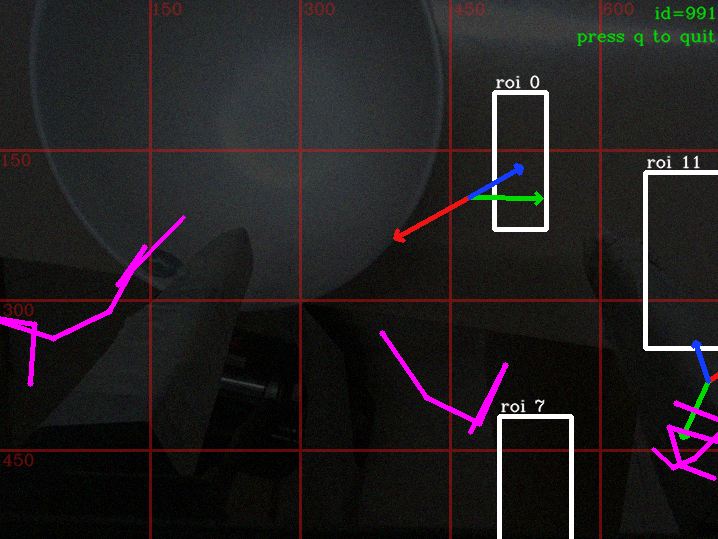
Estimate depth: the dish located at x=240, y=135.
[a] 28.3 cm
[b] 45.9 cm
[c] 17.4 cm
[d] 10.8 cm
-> c
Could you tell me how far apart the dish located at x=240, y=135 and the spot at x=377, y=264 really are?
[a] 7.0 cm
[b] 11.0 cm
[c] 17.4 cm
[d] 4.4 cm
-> a
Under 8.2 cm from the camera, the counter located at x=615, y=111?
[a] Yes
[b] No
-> b
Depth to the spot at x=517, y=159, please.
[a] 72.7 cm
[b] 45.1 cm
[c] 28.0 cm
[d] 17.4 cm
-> d
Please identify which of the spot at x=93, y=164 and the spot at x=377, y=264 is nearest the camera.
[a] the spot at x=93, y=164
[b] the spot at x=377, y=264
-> a
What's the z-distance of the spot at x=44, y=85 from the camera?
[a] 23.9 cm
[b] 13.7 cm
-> b
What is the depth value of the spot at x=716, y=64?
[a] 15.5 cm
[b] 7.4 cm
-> a
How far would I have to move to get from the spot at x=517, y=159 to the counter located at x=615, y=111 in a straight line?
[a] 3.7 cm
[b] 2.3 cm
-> a
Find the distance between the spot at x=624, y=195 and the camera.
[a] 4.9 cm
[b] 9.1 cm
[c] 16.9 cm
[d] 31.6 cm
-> c
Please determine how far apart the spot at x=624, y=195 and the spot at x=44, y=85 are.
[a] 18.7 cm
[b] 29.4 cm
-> a
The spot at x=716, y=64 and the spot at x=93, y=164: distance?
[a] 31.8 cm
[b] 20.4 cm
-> b
